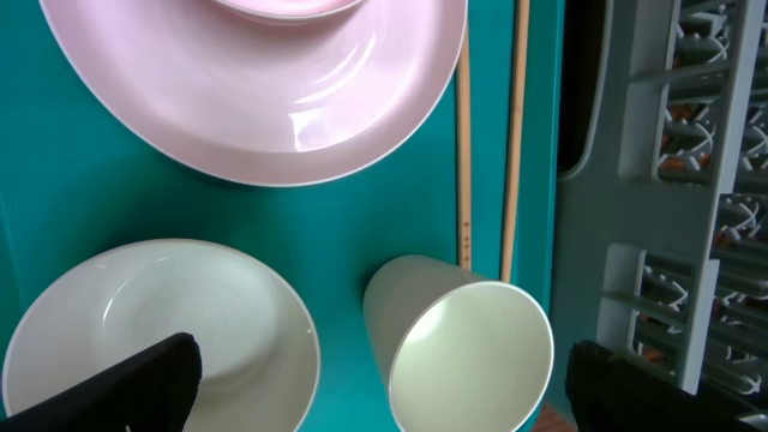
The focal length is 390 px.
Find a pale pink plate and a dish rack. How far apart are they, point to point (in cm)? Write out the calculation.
Pale pink plate: pixel (276, 106), depth ≈ 20.0 cm
Dish rack: pixel (660, 292), depth ≈ 20.8 cm
Offset across the image ≈ 22.6 cm
Depth offset = 20.8 − 20.0 = 0.8 cm
Straight-line distance = √(offset across the image² + depth offset²) = √(22.6² + 0.8²) = 22.6 cm
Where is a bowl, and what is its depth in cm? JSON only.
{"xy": [159, 288], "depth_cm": 19.8}
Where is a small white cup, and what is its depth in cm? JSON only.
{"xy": [460, 330], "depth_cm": 22.2}
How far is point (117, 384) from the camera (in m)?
0.067
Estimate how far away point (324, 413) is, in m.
0.240
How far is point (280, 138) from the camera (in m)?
0.202
